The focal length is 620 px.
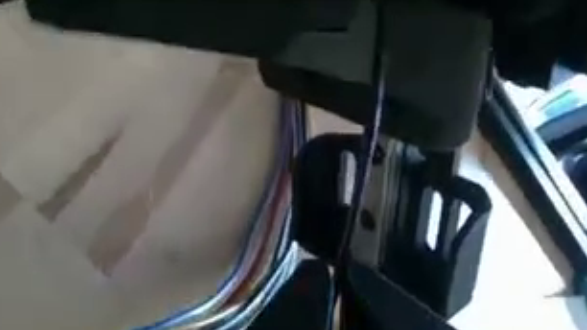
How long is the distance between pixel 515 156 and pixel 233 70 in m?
0.372

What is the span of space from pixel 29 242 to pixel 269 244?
99mm

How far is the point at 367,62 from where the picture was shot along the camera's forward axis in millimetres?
111

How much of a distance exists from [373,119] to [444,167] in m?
0.038

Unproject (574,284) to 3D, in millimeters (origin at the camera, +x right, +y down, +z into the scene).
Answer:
(262, 112, 579)

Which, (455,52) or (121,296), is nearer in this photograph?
(455,52)

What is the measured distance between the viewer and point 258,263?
0.743ft

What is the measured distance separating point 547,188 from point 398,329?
55.0cm

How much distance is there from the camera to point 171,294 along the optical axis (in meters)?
0.188

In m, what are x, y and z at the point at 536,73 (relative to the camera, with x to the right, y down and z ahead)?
(0.050, -0.019, 0.130)

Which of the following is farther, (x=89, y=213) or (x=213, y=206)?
(x=213, y=206)

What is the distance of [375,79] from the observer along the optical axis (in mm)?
113

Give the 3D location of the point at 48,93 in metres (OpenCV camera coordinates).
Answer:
(-0.073, -0.021, 0.184)

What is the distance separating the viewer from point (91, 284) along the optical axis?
16.7 centimetres

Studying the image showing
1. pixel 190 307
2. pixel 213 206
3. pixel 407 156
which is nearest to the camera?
pixel 407 156

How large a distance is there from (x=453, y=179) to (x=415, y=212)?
0.013 metres

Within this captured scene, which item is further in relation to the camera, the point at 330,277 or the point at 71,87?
the point at 71,87

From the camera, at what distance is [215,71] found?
25.8 cm

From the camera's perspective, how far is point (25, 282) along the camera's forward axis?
15.2 cm

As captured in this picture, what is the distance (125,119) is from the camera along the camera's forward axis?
8.05 inches

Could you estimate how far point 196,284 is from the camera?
19.8 centimetres

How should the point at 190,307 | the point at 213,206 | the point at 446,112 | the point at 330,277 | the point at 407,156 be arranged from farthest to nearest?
the point at 213,206
the point at 190,307
the point at 407,156
the point at 446,112
the point at 330,277
